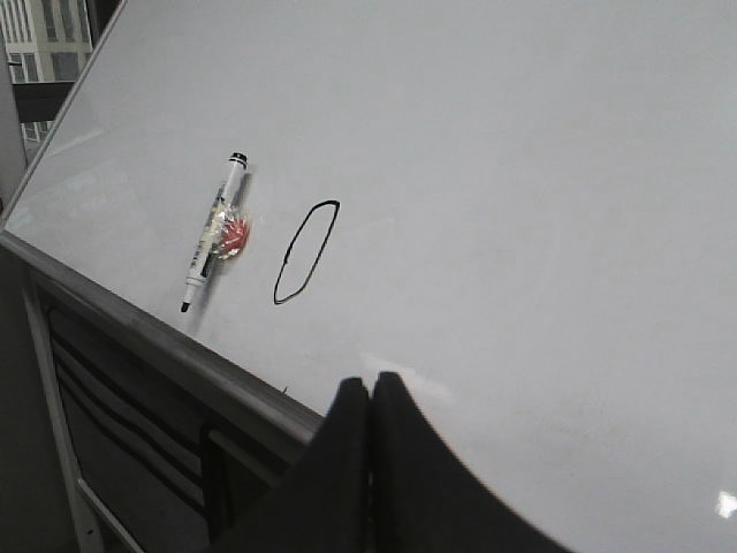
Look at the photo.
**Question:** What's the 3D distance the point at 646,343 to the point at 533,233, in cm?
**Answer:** I'd say 8.3 cm.

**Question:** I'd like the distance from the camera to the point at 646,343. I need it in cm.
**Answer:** Depth: 26.2 cm.

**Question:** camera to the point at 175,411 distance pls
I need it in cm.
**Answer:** Around 56.3 cm.

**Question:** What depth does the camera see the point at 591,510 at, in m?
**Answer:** Estimated at 0.252 m.

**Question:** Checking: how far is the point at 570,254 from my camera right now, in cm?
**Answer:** That's 29.7 cm.

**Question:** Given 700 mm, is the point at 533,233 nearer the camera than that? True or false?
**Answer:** True

